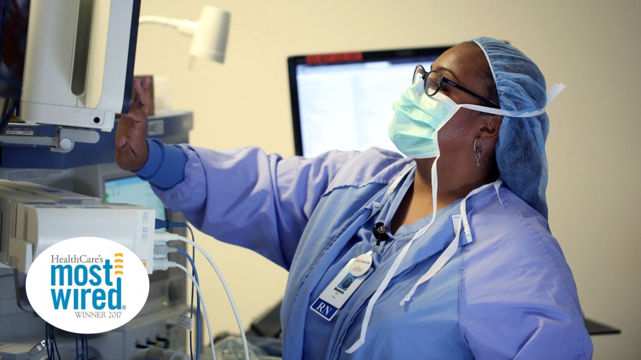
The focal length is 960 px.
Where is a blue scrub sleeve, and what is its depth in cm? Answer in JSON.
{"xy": [251, 195], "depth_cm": 190.7}
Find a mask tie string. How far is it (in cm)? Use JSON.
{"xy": [394, 267], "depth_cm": 170.3}
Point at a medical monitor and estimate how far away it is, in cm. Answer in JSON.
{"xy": [350, 96], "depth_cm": 239.0}
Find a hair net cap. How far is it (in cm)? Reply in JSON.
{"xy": [520, 129], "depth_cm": 177.1}
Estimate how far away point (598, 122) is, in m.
3.01
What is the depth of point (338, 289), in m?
1.76
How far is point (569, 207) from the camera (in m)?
3.06
